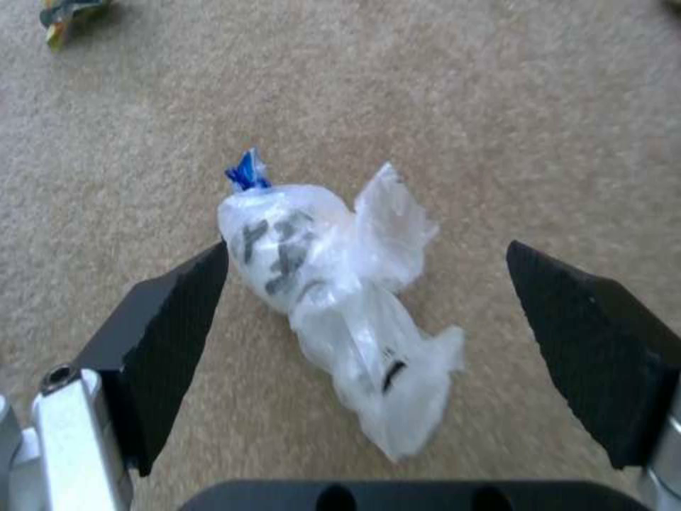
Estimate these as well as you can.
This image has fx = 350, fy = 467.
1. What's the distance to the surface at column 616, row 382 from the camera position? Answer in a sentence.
From the lens, the surface at column 616, row 382 is about 0.078m away.
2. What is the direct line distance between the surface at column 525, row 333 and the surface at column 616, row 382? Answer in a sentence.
The distance separating the surface at column 525, row 333 and the surface at column 616, row 382 is roughly 0.120m.
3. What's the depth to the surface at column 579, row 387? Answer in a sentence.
The surface at column 579, row 387 is at a depth of 0.089m.
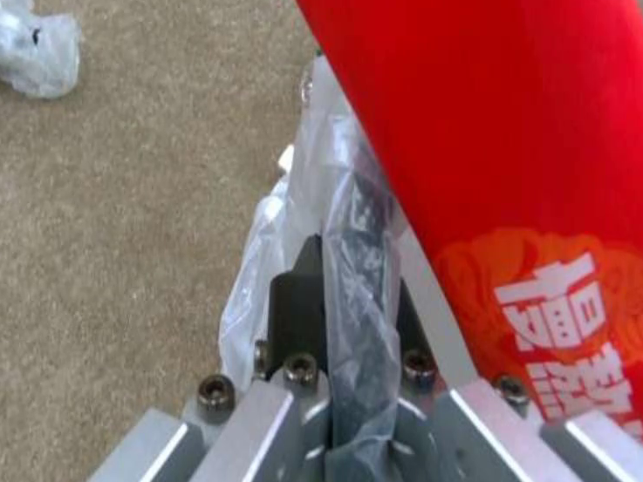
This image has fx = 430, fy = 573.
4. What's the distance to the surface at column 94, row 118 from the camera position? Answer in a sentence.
From the lens, the surface at column 94, row 118 is about 0.385m away.
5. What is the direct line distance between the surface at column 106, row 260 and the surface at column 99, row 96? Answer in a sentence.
The distance separating the surface at column 106, row 260 and the surface at column 99, row 96 is roughly 0.130m.
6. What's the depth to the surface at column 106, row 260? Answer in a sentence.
The surface at column 106, row 260 is at a depth of 0.345m.
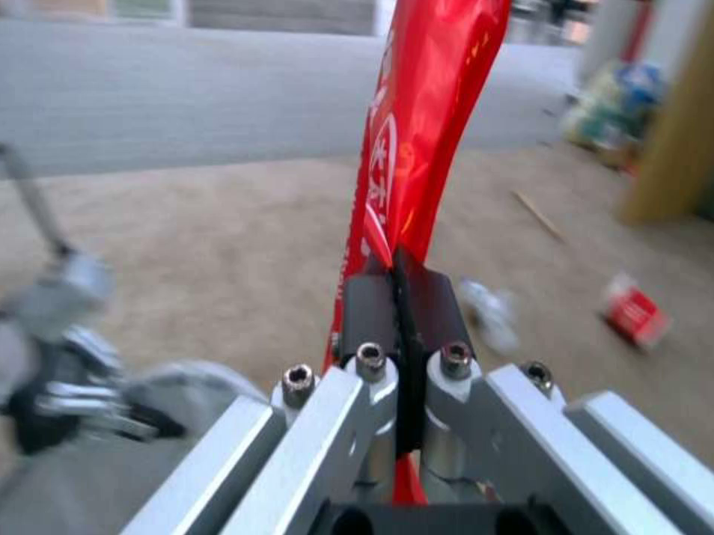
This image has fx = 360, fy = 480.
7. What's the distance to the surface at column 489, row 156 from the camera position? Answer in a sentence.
From the lens, the surface at column 489, row 156 is about 1.526m away.
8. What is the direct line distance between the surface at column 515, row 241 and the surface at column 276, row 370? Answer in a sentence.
The distance separating the surface at column 515, row 241 and the surface at column 276, row 370 is roughly 0.770m.
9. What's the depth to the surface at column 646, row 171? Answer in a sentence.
The surface at column 646, row 171 is at a depth of 1.215m.
